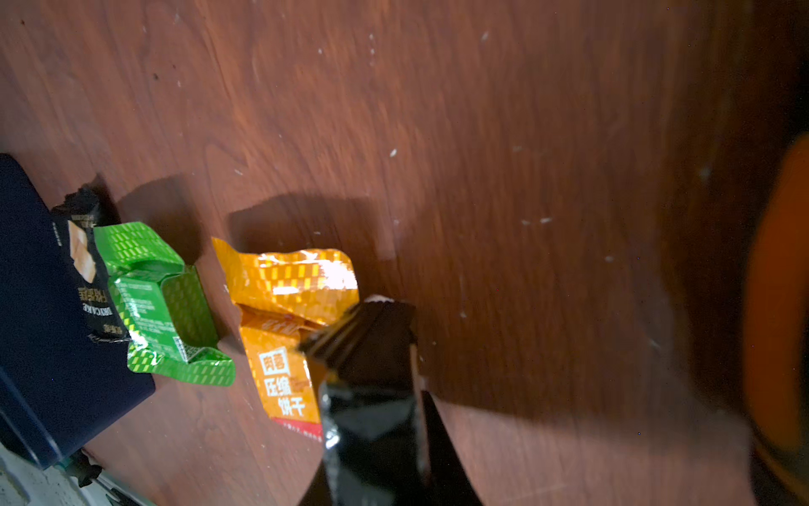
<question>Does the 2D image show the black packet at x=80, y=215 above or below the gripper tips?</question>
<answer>above</answer>
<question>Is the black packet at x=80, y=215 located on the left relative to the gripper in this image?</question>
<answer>yep</answer>
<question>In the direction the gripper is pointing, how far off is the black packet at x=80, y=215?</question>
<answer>69 mm</answer>
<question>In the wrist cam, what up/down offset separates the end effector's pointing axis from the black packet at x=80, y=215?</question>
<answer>up: 40 mm</answer>
